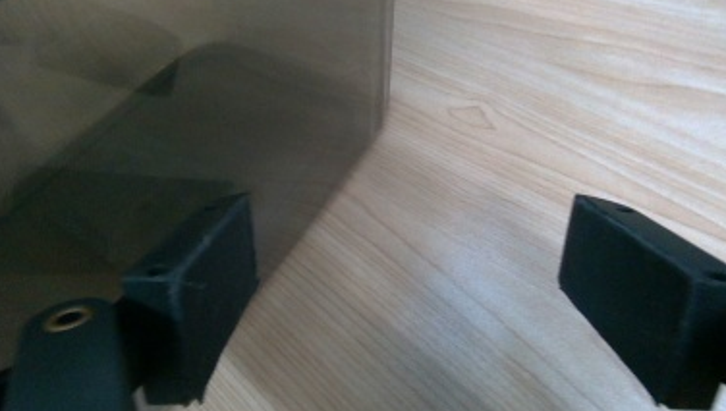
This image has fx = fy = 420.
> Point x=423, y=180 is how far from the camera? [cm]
16 cm from the camera.
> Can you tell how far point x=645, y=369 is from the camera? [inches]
3 in.
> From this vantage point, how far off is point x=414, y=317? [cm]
That's 13 cm.
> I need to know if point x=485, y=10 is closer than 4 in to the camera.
Nope
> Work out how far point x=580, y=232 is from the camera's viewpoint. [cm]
About 9 cm from the camera.
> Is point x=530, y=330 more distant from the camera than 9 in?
Nope
